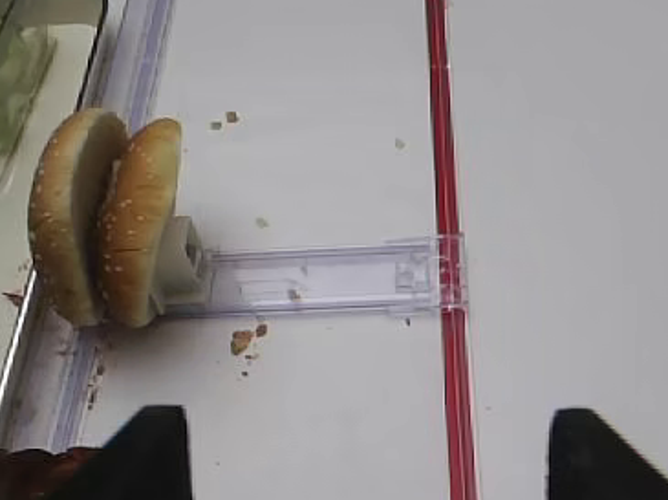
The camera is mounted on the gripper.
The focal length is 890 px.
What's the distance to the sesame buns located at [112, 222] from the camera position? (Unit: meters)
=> 0.337 meters
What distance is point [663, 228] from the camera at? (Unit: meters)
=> 0.396 meters
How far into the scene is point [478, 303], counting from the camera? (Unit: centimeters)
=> 38.5 centimeters
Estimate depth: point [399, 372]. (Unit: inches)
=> 14.6 inches
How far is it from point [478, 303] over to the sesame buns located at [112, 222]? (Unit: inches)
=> 6.2 inches
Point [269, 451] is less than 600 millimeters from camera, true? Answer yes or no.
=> yes
